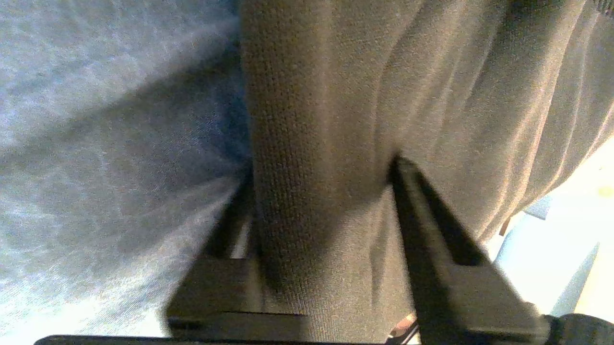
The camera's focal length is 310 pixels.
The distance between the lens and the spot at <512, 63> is 13.3 cm.
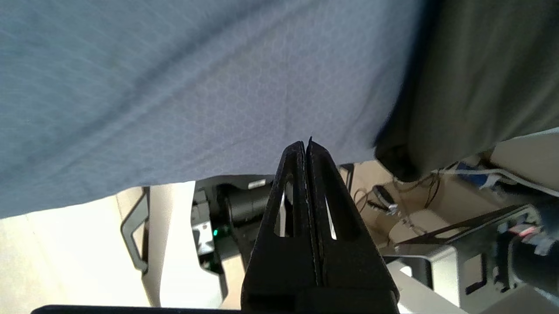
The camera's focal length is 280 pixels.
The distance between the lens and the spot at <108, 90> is 14.1 cm.
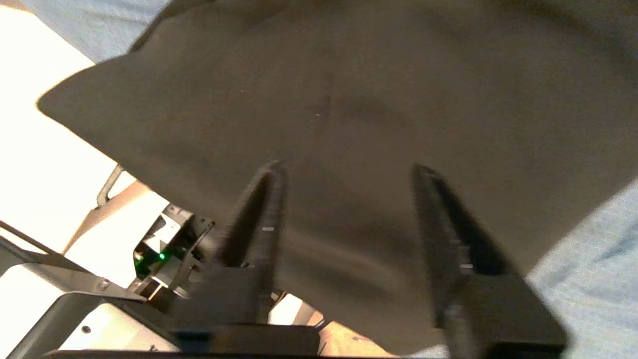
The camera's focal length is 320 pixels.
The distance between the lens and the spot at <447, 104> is 16.6 cm.
